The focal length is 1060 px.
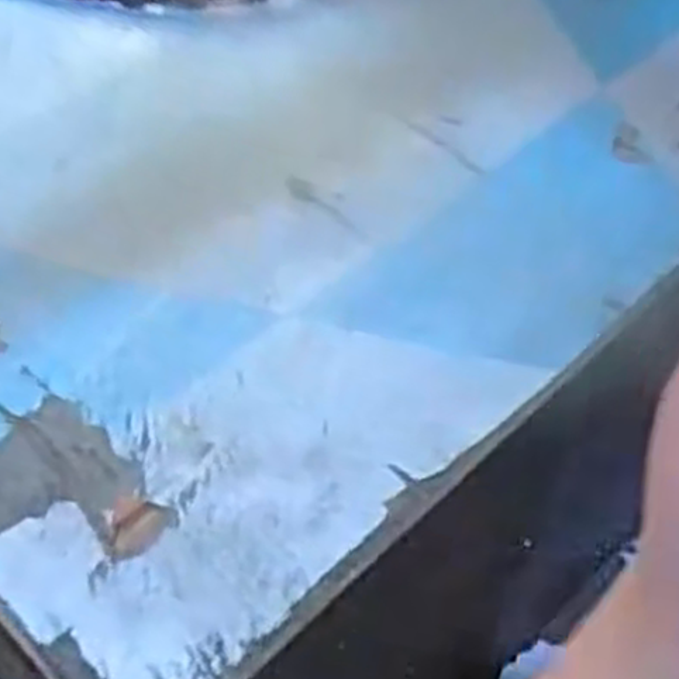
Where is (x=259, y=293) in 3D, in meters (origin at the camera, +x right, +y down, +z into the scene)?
(-0.037, -0.022, 0.500)

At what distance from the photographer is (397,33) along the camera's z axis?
61.8cm

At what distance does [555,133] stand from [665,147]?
2.22 inches

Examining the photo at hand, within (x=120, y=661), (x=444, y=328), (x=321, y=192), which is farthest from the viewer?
(x=321, y=192)

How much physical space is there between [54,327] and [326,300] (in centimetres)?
12.5

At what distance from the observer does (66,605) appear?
1.315 feet

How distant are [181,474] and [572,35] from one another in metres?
0.34

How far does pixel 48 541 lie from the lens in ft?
1.37

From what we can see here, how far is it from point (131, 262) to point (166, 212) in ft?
0.12

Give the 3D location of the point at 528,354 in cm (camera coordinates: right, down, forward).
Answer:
(8.2, 0.6, 45.3)

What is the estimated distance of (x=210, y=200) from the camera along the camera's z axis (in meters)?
0.55

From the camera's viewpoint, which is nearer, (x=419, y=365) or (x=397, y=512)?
(x=397, y=512)

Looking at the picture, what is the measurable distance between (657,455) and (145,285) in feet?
1.00

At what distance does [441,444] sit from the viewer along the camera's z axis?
43.2cm

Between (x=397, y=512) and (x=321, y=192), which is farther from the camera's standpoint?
(x=321, y=192)

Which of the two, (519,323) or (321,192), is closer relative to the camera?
(519,323)

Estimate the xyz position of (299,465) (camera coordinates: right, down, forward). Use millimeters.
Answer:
(-16, 51, 434)

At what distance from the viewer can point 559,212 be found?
0.51 m

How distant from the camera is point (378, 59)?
1.981 feet

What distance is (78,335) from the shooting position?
1.615 ft

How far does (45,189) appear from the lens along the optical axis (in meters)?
0.56

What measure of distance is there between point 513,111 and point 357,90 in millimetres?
89

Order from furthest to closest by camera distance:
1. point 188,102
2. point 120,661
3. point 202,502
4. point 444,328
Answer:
point 188,102, point 444,328, point 202,502, point 120,661
